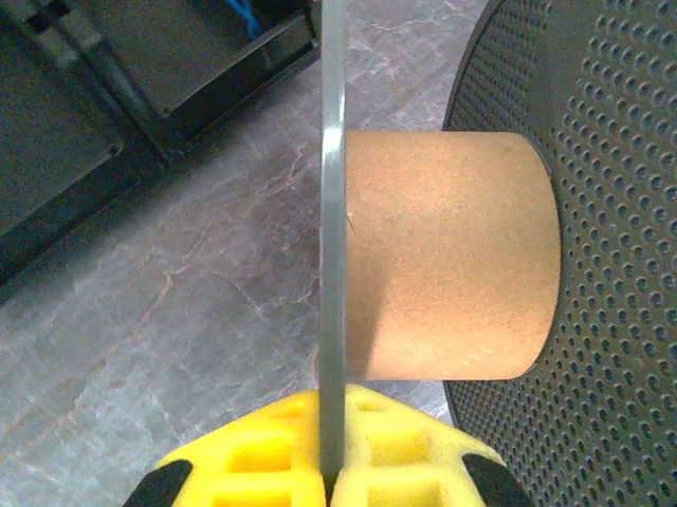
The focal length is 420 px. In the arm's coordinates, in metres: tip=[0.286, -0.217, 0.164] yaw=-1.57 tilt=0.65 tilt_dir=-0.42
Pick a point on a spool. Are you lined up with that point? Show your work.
Spool: at (450, 254)
Going straight down, the gripper lands at: (264, 350)
Offset right in the picture ≈ 0.036 m
Offset up in the picture ≈ 0.038 m
Picture right, in the arm's axes = (cos(yaw), sin(yaw)) = (cos(-1.57), sin(-1.57)) = (0.001, -1.000)
Picture up, in the arm's axes = (-sin(yaw), cos(yaw)) = (1.000, 0.001)
Move = offset right * picture right + offset up * picture up = 0.036 * (0.001, -1.000) + 0.038 * (1.000, 0.001) = (0.038, -0.036) m
New position = tip + move = (0.286, -0.217) + (0.038, -0.036) = (0.324, -0.253) m
Distance to move = sqrt(0.038^2 + (-0.036)^2) = 0.052 m
Lined up (within 0.02 m)? 0.052 >= 0.02, so no
